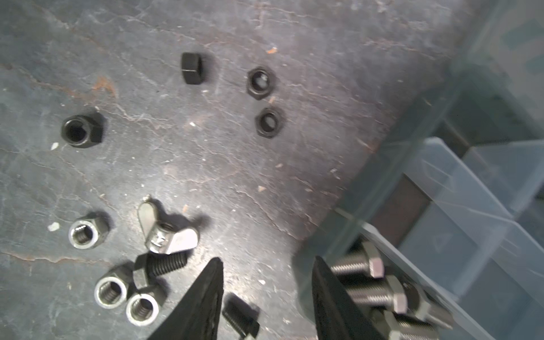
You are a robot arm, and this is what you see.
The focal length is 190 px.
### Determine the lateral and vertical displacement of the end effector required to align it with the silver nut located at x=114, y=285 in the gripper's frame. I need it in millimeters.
To line the gripper up with the silver nut located at x=114, y=285 in its own frame, it should move 121 mm left and 62 mm down.

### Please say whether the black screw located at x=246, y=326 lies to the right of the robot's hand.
no

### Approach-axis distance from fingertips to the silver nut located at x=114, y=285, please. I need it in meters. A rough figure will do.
Around 0.03 m to go.

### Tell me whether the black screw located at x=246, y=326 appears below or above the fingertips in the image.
The black screw located at x=246, y=326 appears below the fingertips in the image.

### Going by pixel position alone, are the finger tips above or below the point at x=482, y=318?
In the 2D image, the finger tips are above the point at x=482, y=318.

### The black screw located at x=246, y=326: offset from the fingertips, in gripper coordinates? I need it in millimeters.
Shift 16 mm left, 91 mm down and 20 mm forward.

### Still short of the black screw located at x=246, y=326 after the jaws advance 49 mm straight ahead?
no

